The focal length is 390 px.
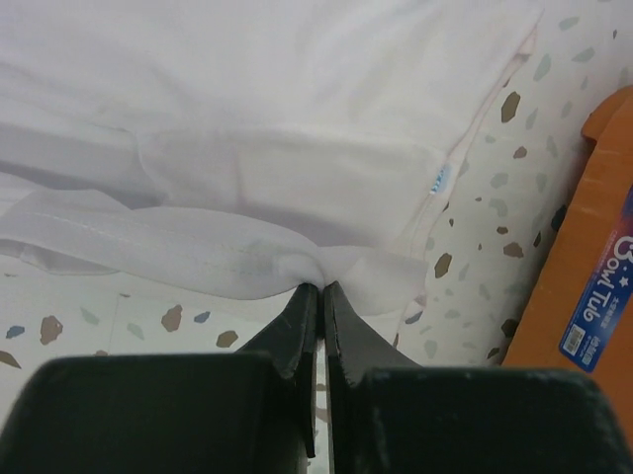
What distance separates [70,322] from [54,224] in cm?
9.2

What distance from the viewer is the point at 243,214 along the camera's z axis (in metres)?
0.24

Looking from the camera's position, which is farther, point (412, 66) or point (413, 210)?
point (413, 210)

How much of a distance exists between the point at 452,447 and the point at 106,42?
23.6cm

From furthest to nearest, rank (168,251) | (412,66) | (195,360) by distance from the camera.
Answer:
1. (412,66)
2. (168,251)
3. (195,360)

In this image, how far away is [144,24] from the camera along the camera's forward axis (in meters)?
0.20

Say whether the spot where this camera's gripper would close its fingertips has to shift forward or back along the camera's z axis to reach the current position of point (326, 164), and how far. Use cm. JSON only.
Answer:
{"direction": "forward", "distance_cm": 9.5}

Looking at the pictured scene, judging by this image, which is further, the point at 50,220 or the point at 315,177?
the point at 315,177

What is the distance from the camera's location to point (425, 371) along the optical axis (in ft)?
0.11

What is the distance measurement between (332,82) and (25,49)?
156 millimetres

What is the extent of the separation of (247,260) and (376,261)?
0.06 metres

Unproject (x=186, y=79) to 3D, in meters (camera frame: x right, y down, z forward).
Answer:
(-0.075, -0.089, 0.210)

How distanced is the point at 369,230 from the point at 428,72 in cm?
10.6

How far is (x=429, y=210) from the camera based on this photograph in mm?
273

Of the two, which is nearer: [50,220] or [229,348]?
[50,220]

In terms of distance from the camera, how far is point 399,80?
0.24 meters

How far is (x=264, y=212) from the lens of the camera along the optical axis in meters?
0.25

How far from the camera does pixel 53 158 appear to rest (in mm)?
207

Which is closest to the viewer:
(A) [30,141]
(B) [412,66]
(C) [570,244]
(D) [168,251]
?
(D) [168,251]

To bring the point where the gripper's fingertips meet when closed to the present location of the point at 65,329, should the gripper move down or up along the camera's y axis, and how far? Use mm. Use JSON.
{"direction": "down", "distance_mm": 36}

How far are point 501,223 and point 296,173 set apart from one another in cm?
16.2

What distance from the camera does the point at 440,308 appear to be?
306 mm

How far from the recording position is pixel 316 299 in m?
0.12

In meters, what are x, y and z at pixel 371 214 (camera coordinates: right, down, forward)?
(0.032, -0.019, 0.263)

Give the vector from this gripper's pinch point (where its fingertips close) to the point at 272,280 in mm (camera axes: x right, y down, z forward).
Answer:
(-20, -2, 11)

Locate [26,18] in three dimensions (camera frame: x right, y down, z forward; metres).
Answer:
(-0.143, -0.108, 0.185)

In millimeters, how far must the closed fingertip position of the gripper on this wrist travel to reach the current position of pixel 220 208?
115
